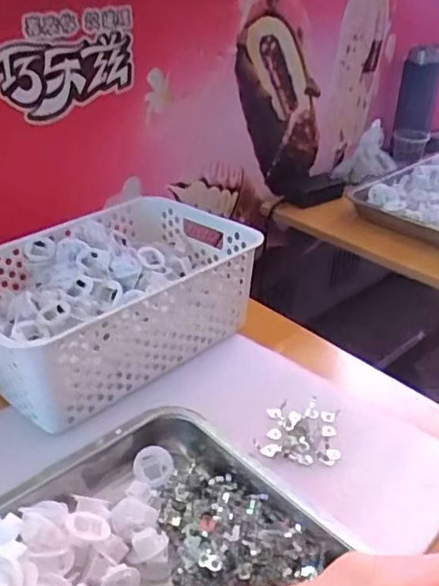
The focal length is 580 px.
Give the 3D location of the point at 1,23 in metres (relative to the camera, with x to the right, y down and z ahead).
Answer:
(-0.235, -0.289, 0.653)

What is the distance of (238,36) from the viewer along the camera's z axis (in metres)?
0.860

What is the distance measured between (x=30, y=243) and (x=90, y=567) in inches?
15.41

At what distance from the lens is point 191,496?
1.601 ft

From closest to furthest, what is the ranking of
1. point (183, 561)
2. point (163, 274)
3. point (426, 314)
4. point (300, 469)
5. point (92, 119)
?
point (183, 561) < point (300, 469) < point (163, 274) < point (92, 119) < point (426, 314)

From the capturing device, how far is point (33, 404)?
0.550 metres

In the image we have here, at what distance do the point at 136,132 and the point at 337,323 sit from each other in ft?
2.631

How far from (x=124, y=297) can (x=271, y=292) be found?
791 mm

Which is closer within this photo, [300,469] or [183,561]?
[183,561]

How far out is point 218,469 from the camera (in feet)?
1.671

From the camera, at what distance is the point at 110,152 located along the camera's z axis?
80.4 cm

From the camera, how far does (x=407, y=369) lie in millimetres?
1297

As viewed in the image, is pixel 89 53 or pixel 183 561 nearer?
pixel 183 561

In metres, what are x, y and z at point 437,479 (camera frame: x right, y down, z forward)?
(0.196, 0.168, 0.518)

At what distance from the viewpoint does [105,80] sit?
77.3 centimetres

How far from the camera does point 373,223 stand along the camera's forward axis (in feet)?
2.991

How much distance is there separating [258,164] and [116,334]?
0.517 metres

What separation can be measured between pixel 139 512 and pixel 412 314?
107.0 centimetres

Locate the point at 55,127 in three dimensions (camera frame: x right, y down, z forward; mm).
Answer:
(-204, -205, 742)

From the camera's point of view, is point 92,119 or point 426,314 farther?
point 426,314

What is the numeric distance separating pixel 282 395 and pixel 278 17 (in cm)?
57.5

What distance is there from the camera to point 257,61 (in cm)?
90.8

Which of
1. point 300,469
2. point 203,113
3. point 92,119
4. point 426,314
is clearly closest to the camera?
point 300,469
